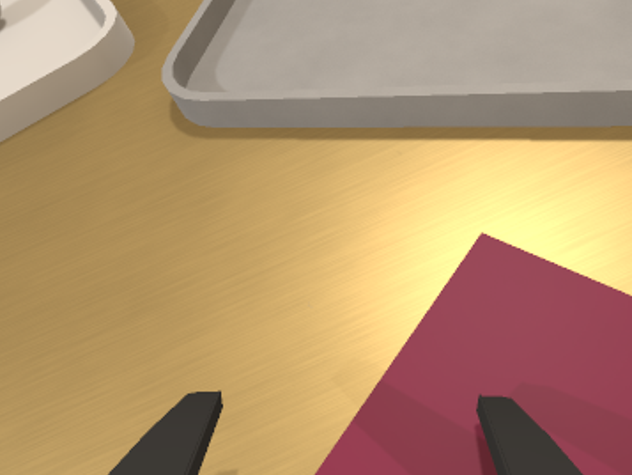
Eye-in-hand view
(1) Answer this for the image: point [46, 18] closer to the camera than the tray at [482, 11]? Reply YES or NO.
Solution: NO
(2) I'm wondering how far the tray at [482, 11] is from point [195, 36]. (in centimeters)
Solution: 16.0 cm
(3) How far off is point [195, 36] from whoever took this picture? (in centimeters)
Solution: 28.5 cm
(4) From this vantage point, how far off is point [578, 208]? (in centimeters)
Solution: 16.7 cm
